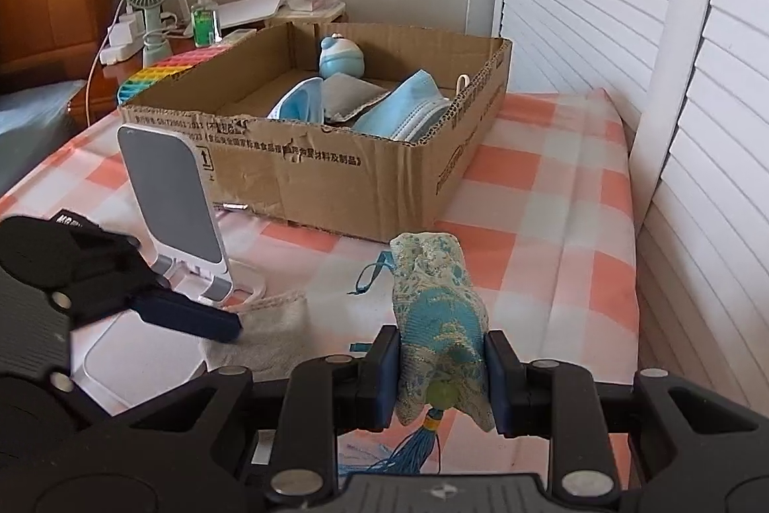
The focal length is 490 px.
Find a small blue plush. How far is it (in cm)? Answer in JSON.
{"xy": [341, 57], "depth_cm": 45.7}
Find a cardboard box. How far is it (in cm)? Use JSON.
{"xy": [337, 180], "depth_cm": 28.9}
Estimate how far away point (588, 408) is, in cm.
7.8
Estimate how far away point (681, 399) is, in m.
0.078
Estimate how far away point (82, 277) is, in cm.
16.2
